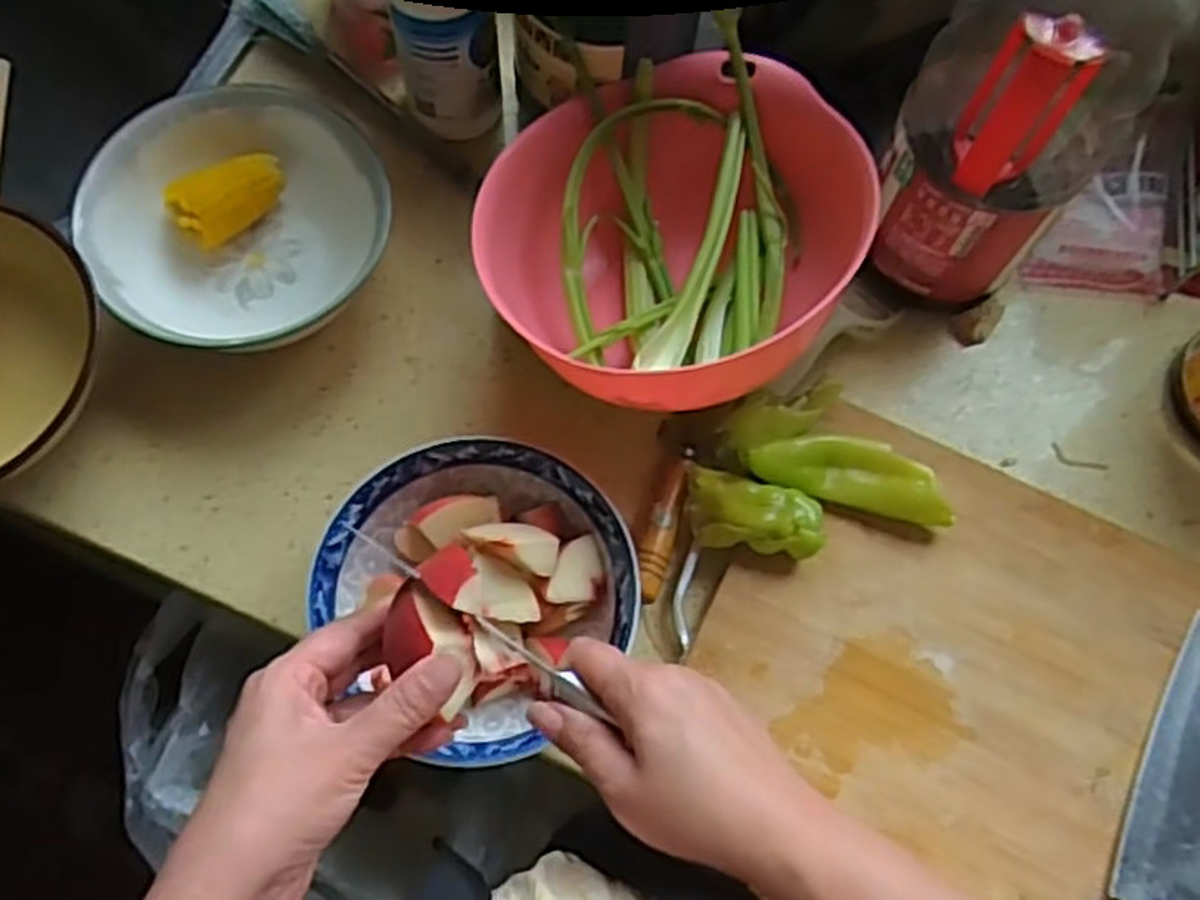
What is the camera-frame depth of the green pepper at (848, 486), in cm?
54.7
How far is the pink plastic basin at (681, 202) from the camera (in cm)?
55.5
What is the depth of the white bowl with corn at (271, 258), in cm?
58.7
